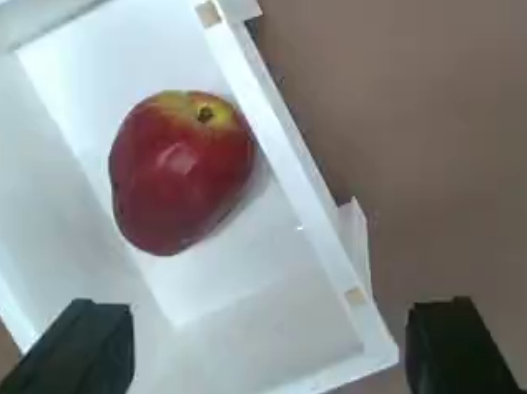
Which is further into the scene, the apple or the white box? white box
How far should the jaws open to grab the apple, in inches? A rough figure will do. 3
